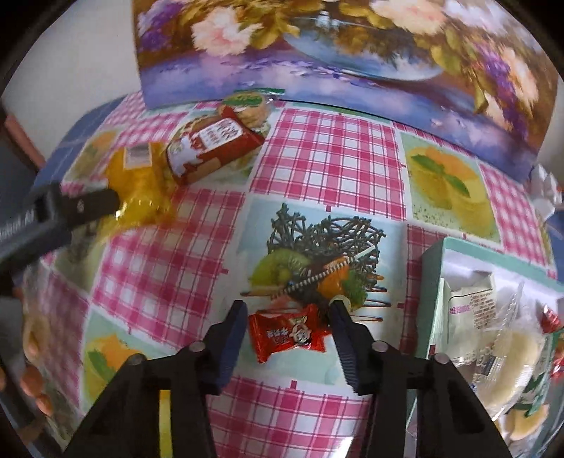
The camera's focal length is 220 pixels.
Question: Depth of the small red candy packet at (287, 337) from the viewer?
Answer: I'd say 0.115 metres.

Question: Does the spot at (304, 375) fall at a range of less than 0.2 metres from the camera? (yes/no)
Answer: yes

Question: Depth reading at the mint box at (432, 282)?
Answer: The camera is 0.107 metres from the mint box at (432, 282).

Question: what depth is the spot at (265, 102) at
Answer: About 0.183 metres.

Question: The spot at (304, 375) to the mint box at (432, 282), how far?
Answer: Estimated: 0.095 metres.

